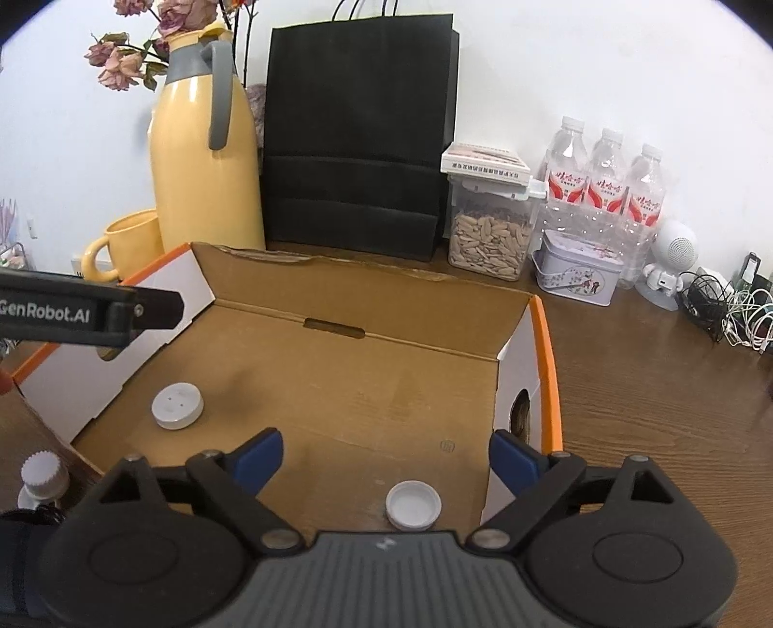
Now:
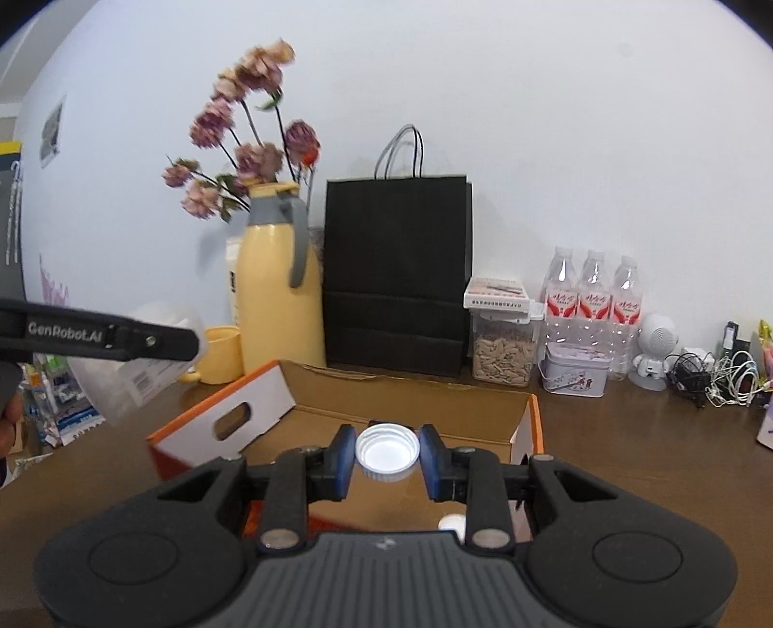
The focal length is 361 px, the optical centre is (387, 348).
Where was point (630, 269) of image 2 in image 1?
[651, 161]
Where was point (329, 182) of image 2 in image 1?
[274, 29]
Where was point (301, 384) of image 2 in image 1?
[221, 272]
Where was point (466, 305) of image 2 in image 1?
[445, 168]
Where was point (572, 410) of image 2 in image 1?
[574, 319]
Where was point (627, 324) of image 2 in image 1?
[643, 225]
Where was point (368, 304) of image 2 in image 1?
[319, 168]
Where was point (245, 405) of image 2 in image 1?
hidden
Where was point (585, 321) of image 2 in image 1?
[593, 212]
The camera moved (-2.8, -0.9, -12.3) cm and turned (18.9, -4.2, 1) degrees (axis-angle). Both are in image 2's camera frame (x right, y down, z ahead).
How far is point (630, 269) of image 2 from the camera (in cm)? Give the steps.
Match in image 1: (651, 161)
Lens distortion: too large to triangulate
Depth by eye ~ 51.7 cm
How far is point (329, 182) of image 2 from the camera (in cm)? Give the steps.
Match in image 1: (274, 29)
Lens distortion: too large to triangulate
Depth by eye ~ 58.2 cm
